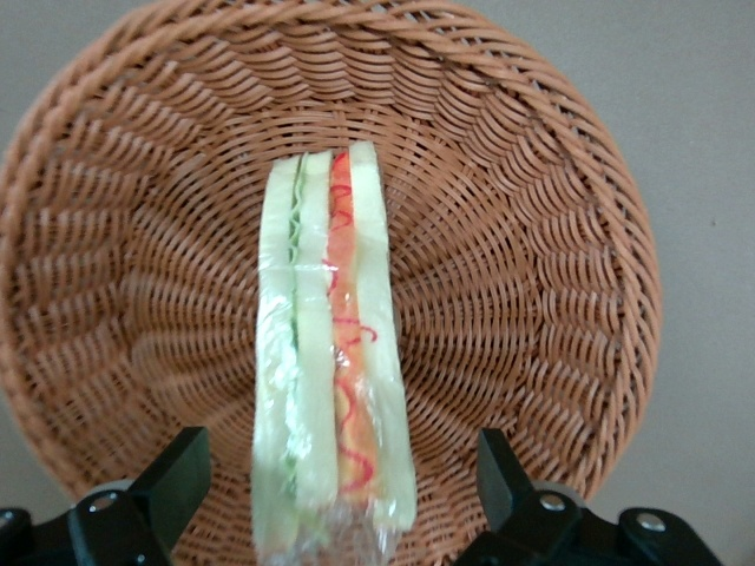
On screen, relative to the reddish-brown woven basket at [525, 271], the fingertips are lower.
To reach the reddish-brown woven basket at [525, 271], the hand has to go right.
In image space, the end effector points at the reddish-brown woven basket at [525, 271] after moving up.
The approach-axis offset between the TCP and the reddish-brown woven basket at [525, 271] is 7.7 cm.
